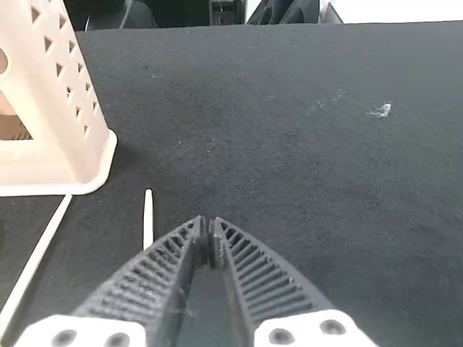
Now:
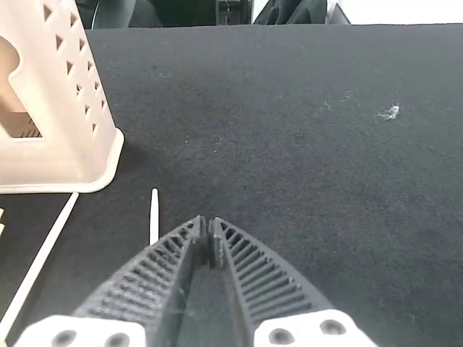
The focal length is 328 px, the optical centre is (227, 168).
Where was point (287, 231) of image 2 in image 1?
[280, 230]
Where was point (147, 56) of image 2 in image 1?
[139, 56]
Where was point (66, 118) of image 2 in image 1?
[56, 120]
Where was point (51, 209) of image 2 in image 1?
[44, 211]
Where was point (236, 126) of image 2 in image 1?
[228, 126]
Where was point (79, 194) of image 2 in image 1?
[73, 195]
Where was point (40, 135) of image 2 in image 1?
[31, 137]
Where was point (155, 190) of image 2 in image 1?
[149, 191]
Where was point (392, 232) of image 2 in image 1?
[384, 229]
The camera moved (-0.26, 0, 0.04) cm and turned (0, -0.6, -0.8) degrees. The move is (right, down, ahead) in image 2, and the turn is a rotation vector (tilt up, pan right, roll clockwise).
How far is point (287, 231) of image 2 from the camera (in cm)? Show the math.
Same point in image 1: (280, 230)
Lens distortion: small
Without the rotation = (280, 230) rotated by (0, 0.6, 0.8) degrees = (283, 231)
Shift in x = 283 - 287 = -4 px, too small to triangulate
Estimated depth ≈ 21.7 cm
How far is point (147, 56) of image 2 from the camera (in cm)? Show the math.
Same point in image 1: (139, 56)
Lens distortion: small
Without the rotation = (139, 56) rotated by (0, 0.6, 0.8) degrees = (144, 55)
Shift in x = 144 - 147 = -3 px, too small to triangulate
Estimated depth ≈ 33.8 cm
